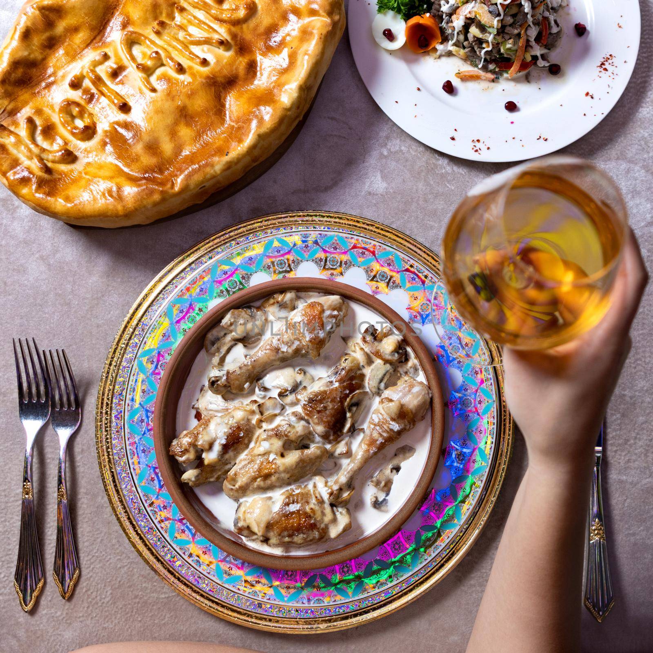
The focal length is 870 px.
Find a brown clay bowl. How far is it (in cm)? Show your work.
Location: (169, 430)
Edge pixels: (153, 426), (441, 434)
Apparent size = sqrt((441 - 153)**2 + (434 - 426)**2) = 288 px
Actual size ~ 20.4 cm
Distance from the camera = focal length * actual size / apparent size = 870 * 20.4 / 288 = 61.6 cm
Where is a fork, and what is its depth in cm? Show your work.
Location: (32, 426)
Edge pixels: (29, 610), (32, 338)
Apparent size = sqrt((32 - 29)**2 + (610 - 338)**2) = 272 px
Actual size ~ 20.7 cm
Distance from the camera = focal length * actual size / apparent size = 870 * 20.7 / 272 = 66.2 cm
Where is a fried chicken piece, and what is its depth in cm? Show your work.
Location: (286, 343)
Edge pixels: (214, 392), (346, 303)
Apparent size = sqrt((346 - 214)**2 + (392 - 303)**2) = 159 px
Actual size ~ 11.3 cm
Distance from the camera = focal length * actual size / apparent size = 870 * 11.3 / 159 = 61.8 cm
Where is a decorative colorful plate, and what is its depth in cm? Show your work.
Location: (351, 578)
Edge pixels: (230, 229), (364, 618)
Apparent size = sqrt((364 - 230)**2 + (618 - 229)**2) = 411 px
Actual size ~ 30.0 cm
Distance from the camera = focal length * actual size / apparent size = 870 * 30.0 / 411 = 63.5 cm
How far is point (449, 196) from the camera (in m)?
0.659
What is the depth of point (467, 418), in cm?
62.8
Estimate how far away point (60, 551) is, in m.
0.660
